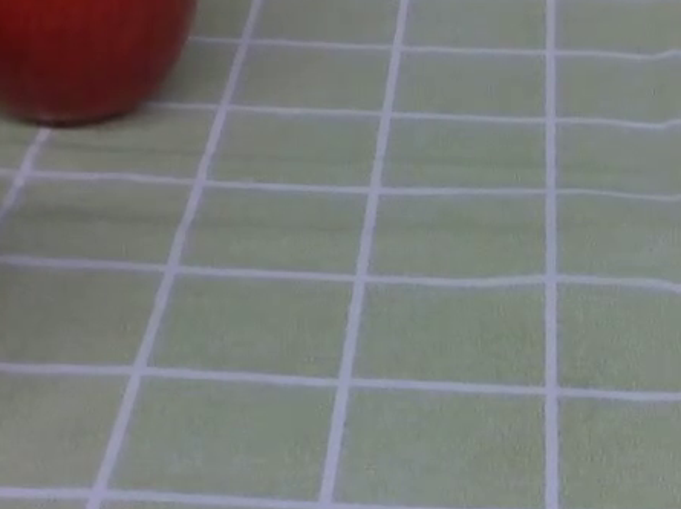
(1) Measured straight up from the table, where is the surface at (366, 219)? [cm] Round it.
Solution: It's 0 cm up.
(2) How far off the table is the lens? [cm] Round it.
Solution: The camera is at 21 cm.
